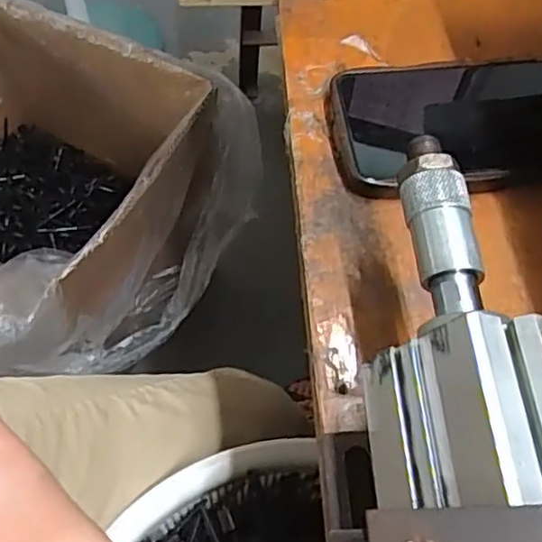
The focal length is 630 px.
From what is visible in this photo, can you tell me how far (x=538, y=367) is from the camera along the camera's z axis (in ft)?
0.609

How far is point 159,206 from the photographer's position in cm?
65.5

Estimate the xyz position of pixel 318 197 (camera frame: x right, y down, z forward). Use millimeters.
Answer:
(24, -38, 318)

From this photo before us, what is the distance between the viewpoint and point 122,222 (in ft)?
2.017

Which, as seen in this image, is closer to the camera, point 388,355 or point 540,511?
point 540,511

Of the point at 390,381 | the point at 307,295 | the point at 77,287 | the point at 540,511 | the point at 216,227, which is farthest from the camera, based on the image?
the point at 216,227

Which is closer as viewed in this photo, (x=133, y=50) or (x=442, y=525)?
(x=442, y=525)

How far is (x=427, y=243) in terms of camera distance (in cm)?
22.9

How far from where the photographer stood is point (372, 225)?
1.025 ft

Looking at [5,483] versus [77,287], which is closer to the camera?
[5,483]

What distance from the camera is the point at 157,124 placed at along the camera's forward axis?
84.6cm

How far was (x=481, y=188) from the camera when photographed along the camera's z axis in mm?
323

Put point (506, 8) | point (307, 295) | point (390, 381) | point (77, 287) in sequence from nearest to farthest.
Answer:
1. point (390, 381)
2. point (307, 295)
3. point (506, 8)
4. point (77, 287)

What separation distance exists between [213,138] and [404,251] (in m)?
0.450

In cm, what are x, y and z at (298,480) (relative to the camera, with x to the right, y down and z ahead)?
(1.7, 14.1, 45.1)

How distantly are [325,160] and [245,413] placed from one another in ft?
0.803

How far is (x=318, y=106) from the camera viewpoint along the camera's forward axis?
345 millimetres

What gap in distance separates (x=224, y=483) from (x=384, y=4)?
33.1 cm

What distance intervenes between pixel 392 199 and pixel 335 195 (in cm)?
2.8

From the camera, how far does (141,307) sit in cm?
79.0

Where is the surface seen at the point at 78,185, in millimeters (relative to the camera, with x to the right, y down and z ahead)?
(-317, -142, 996)

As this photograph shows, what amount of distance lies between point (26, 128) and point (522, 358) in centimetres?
103.2

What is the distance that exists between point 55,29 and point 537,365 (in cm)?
72.4
